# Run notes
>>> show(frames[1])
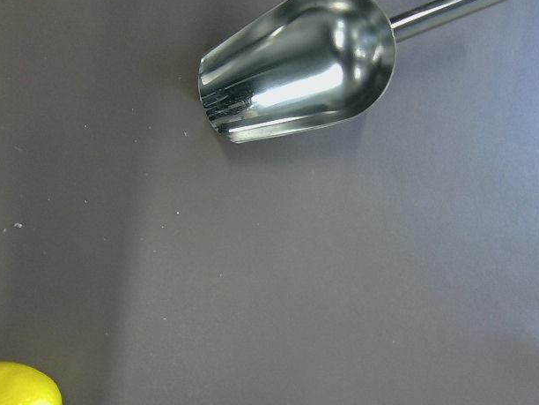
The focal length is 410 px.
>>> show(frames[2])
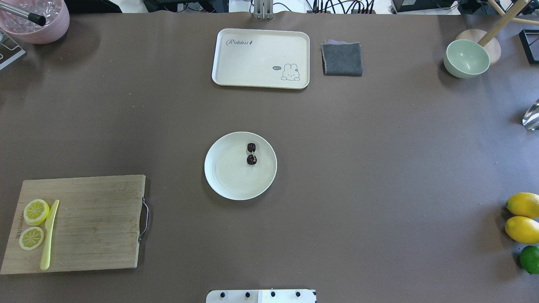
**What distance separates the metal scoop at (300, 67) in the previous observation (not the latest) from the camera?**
307 millimetres

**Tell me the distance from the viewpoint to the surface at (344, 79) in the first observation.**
310 millimetres

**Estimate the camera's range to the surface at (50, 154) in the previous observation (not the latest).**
312 millimetres

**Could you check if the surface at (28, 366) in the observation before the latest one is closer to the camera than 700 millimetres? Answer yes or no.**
Yes

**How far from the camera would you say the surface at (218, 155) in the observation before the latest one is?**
329 millimetres

